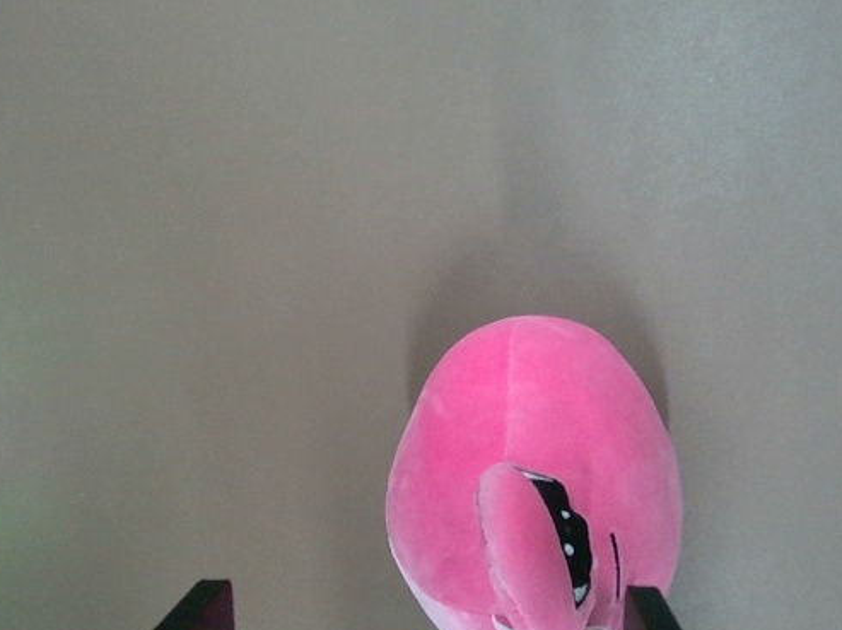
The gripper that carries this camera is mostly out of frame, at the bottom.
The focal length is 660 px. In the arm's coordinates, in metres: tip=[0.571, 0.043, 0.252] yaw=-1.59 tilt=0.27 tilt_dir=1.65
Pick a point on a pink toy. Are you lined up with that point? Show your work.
Pink toy: pixel (532, 497)
Going straight down, the gripper lands at: (482, 550)
Offset right in the image ≈ 0.014 m
Offset up in the image ≈ 0.012 m
Image right, in the arm's axes = (cos(yaw), sin(yaw)) = (cos(-1.59), sin(-1.59)) = (-0.019, -1.000)
Image up, in the arm's axes = (-sin(yaw), cos(yaw)) = (1.000, -0.019)
Move = offset right * image right + offset up * image up = 0.014 * (-0.019, -1.000) + 0.012 * (1.000, -0.019) = (0.012, -0.014) m
New position = tip + move = (0.571, 0.043) + (0.012, -0.014) = (0.583, 0.029) m
Distance to move = sqrt(0.012^2 + (-0.014)^2) = 0.018 m
Lined up (within 0.02 m)? 0.018 < 0.02, so yes
